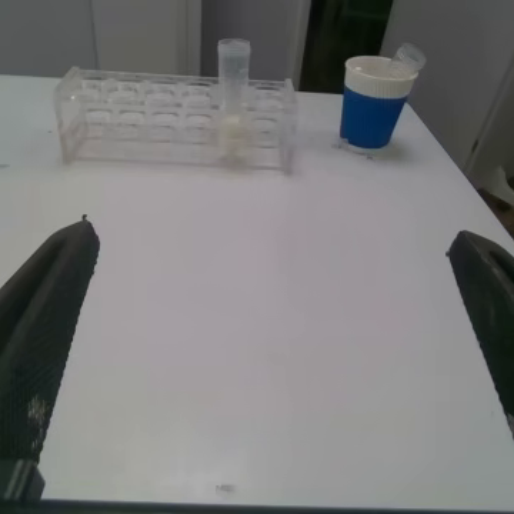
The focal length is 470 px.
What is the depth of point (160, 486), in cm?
24.0
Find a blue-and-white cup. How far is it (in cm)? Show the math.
Location: (379, 79)
Edge pixels: (374, 148), (382, 57)
Span in the image = sqrt((382 - 374)^2 + (148 - 57)^2) = 91 px
Real span: about 10.0 cm
Depth = focal length * real span / span in the image = 470 * 10.0 / 91 = 51.6 cm
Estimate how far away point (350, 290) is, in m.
0.360
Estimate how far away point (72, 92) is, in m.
0.466
